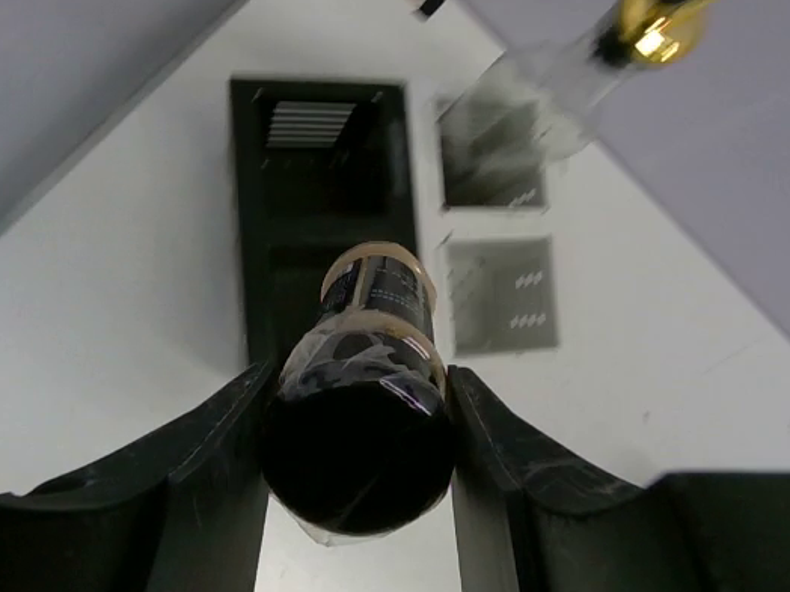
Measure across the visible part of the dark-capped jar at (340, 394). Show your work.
Real size ≈ 4.0 cm
Opposite edges: (270, 405), (447, 378)
Size in the image = √((447 - 270)² + (405 - 378)²) = 179 px
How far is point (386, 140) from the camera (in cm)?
36.8
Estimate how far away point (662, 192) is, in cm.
55.6
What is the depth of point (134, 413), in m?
0.44
